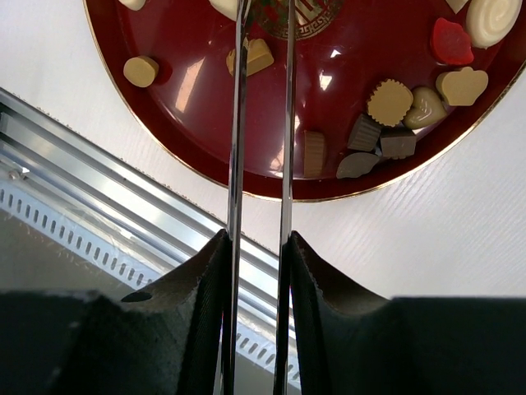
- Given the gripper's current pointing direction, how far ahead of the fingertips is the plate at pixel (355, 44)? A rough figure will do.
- I'd say 142 mm.
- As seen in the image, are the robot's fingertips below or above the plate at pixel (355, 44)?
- In the image, the robot's fingertips are below the plate at pixel (355, 44).
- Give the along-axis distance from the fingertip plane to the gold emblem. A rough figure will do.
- Looks like 157 mm.
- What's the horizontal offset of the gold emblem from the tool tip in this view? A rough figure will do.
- 37 mm to the right to line up with the gold emblem.
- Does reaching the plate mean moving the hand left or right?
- My answer: right.
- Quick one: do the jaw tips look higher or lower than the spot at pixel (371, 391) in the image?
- The jaw tips are higher in the image.
